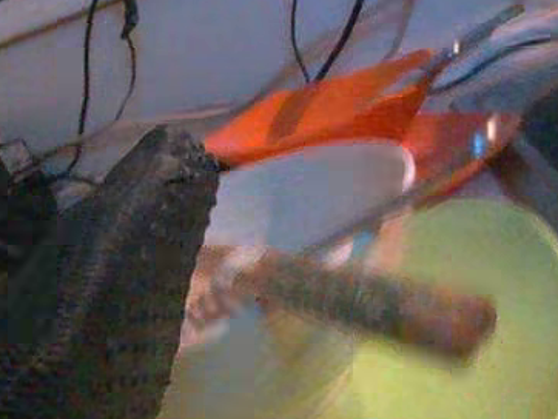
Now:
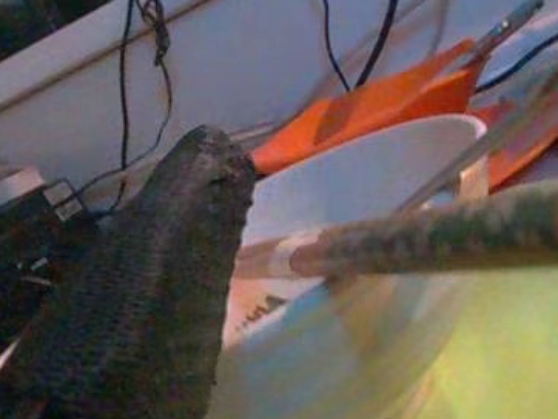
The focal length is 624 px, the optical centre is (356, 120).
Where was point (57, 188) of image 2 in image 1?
[13, 148]
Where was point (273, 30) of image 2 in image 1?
[241, 13]
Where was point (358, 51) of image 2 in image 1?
[321, 43]
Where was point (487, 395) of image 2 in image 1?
[394, 393]
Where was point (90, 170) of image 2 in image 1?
[48, 131]
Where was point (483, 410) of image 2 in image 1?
[388, 406]
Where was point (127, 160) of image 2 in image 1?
[85, 127]
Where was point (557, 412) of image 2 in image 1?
[447, 414]
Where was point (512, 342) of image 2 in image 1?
hidden
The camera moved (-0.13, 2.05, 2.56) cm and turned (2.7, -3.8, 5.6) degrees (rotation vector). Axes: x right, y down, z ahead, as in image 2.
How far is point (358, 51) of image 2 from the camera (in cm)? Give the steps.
In image 1: (321, 43)
Lens distortion: small
Without the rotation = (321, 43) rotated by (-2.7, 3.8, -5.6) degrees = (357, 75)
Disparity in y = 75 - 51 = 24 px
Pixels from centre = 75 - 120 = -45 px
Depth = (focal length * move down - pixels from centre * move ahead) / disparity = (624 * 2.05 - (-45) * 2.56) / 24 = (1279.2 - (-115.2)) / 24 = 1394.4 / 24 = 58.1 cm
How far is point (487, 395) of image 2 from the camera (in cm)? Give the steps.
In image 1: (394, 393)
Lens distortion: small
Without the rotation = (394, 393) rotated by (-2.7, 3.8, -5.6) degrees = (466, 424)
Disparity in y = 424 - 395 = 29 px
Pixels from centre = 424 - 120 = 304 px
Depth = (focal length * move down - pixels from centre * move ahead) / disparity = (624 * 2.05 - 304 * 2.56) / 29 = (1279.2 - 778.24) / 29 = 500.96 / 29 = 17.3 cm
